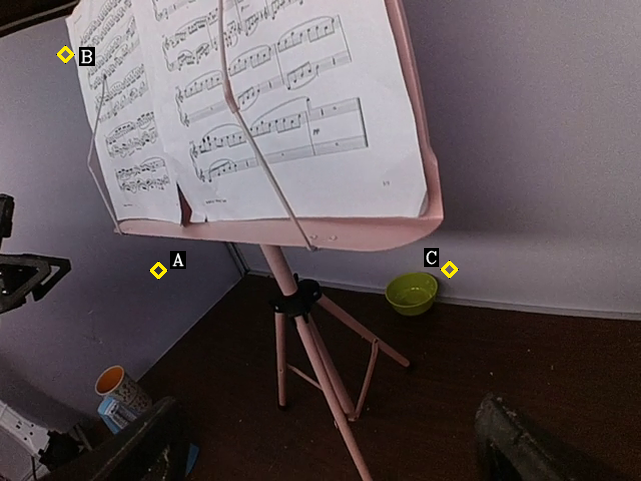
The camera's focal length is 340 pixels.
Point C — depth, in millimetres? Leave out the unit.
689
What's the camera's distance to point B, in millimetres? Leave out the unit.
587
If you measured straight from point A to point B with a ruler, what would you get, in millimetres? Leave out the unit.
644
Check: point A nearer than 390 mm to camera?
No
